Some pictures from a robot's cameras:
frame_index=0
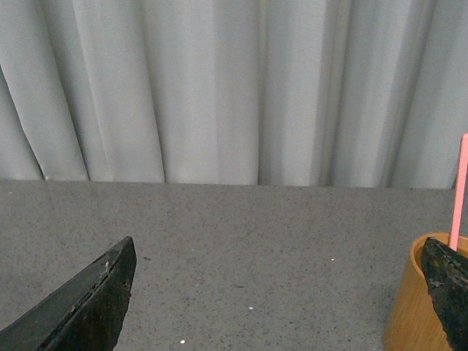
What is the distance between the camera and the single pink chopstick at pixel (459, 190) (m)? 0.309 meters
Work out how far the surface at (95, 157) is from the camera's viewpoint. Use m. 0.638 meters
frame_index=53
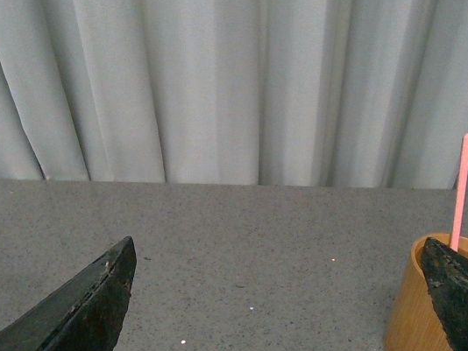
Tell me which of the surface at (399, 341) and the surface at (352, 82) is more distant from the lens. The surface at (352, 82)
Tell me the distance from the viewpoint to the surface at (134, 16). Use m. 0.496 meters
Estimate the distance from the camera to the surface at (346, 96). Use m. 0.578 meters
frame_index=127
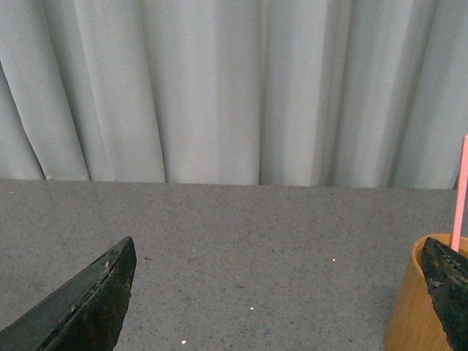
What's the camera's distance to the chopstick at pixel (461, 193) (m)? 0.308 meters
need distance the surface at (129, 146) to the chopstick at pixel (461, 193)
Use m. 0.489 meters
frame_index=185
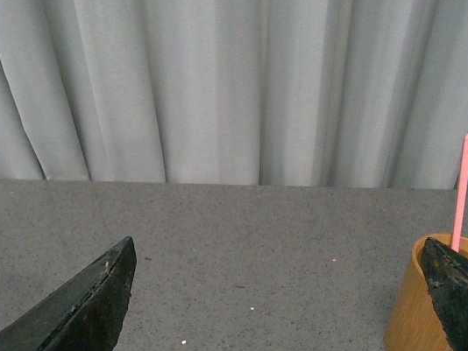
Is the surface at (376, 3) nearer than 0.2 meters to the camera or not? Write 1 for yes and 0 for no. 0
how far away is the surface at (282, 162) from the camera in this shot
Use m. 0.631 meters
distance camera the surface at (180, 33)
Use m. 0.505 meters
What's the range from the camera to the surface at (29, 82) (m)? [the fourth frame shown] 0.538 meters
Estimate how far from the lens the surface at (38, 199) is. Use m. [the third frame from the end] 0.602 meters
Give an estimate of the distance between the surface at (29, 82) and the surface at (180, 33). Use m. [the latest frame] 0.247 meters
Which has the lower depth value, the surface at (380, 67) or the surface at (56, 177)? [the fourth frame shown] The surface at (380, 67)
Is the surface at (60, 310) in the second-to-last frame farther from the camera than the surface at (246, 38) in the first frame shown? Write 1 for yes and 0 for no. 0
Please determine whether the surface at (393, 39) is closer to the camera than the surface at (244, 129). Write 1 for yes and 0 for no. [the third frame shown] 1
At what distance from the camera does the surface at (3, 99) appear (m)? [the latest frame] 0.570 meters
